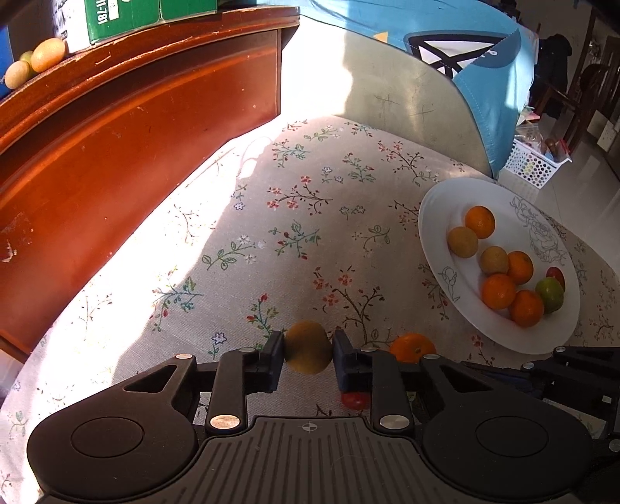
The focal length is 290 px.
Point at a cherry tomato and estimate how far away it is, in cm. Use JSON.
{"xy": [358, 401], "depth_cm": 15.8}
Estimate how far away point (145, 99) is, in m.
0.18
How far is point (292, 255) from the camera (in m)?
0.23
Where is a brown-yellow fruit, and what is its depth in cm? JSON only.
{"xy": [306, 343], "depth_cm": 13.8}
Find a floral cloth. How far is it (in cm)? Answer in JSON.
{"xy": [298, 221], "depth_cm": 25.4}
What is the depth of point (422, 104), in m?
0.30
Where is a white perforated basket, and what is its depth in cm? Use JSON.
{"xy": [526, 163], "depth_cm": 90.6}
